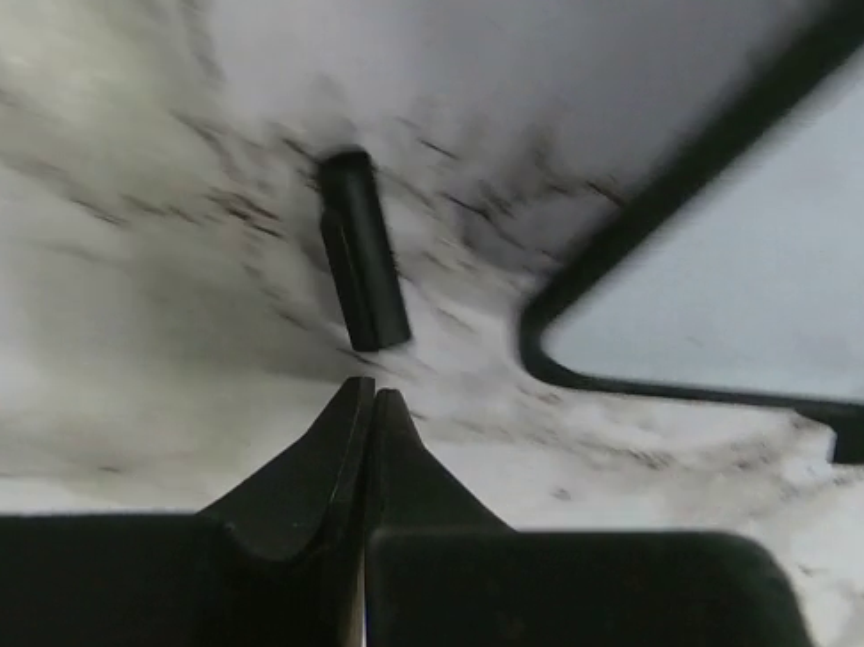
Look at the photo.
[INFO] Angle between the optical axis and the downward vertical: 36 degrees
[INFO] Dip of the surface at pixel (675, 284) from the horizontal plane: 31 degrees
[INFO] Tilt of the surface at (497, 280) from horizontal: 0 degrees
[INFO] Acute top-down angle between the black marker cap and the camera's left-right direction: 81 degrees
